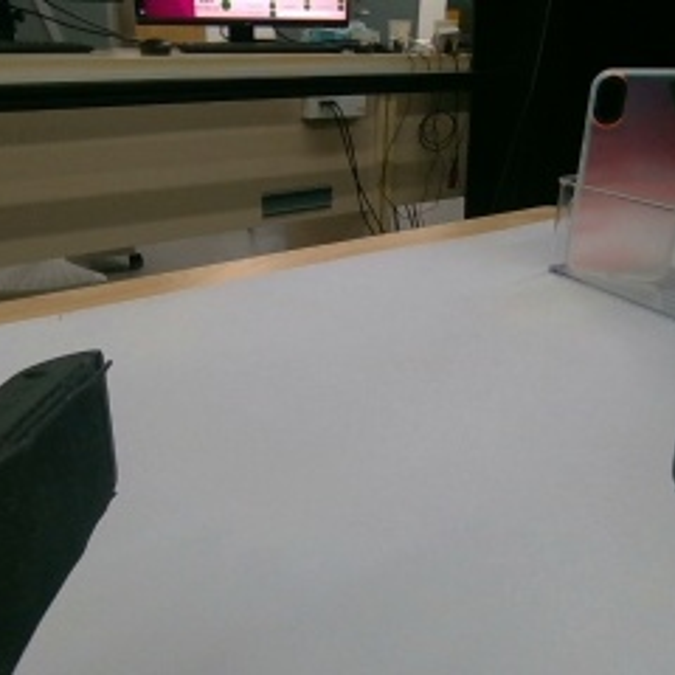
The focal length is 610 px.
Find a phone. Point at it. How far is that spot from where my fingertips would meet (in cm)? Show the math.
Where the fingertips would meet: at (378, 377), depth ≈ 11.4 cm
Phone: at (642, 133), depth ≈ 42.2 cm
Forward = object depth - fingertip depth = 42.2 - 11.4 = 30.8 cm
Right of the fingertips ≈ 21.0 cm
Down from the fingertips ≈ -14.9 cm
Distance = sqrt(forward^2 + right^2 + down^2) = sqrt(30.8^2 + 21.0^2 + (-14.9)^2) = 40.1 cm
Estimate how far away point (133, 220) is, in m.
1.430
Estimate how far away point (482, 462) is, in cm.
26.8
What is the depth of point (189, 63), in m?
1.282
